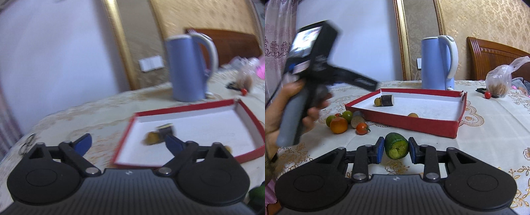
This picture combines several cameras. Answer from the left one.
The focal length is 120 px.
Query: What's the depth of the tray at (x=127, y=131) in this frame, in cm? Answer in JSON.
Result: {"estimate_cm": 30.4}
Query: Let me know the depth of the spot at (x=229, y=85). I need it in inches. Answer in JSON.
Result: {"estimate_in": 16.5}
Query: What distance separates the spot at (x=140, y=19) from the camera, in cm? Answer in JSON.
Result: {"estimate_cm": 78.0}
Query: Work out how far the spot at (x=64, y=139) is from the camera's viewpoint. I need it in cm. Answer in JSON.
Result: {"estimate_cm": 39.5}
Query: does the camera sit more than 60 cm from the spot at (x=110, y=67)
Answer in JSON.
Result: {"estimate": true}
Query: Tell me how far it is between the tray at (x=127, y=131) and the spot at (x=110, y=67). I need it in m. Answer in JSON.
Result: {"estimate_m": 0.758}
